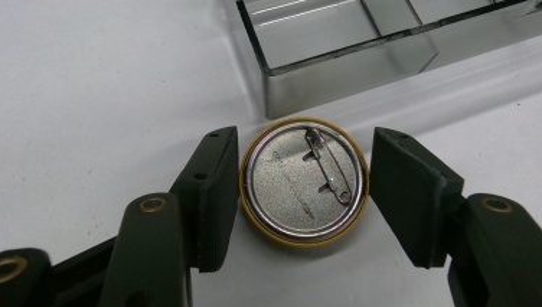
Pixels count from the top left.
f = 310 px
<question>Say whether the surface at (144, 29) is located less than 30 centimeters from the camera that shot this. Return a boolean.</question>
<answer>True</answer>
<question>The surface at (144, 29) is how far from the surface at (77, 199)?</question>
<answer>7.6 centimeters</answer>
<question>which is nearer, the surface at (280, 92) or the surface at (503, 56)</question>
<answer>The surface at (280, 92)</answer>
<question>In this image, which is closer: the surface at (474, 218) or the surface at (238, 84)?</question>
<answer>The surface at (474, 218)</answer>
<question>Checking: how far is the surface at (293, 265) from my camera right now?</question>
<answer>11.1 centimeters</answer>
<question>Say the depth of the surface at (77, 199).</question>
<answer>11.8 centimeters</answer>
